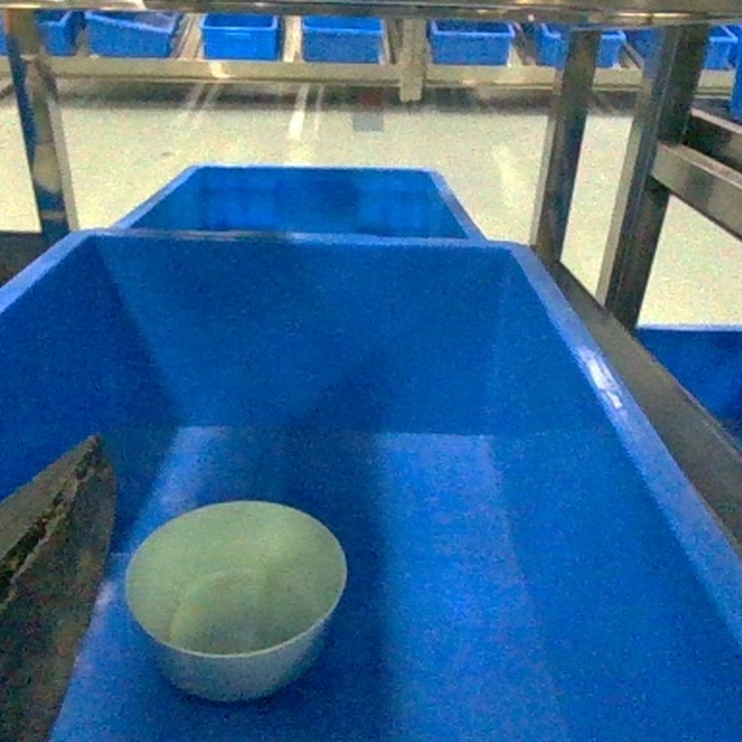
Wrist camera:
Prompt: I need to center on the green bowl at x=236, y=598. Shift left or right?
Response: Left

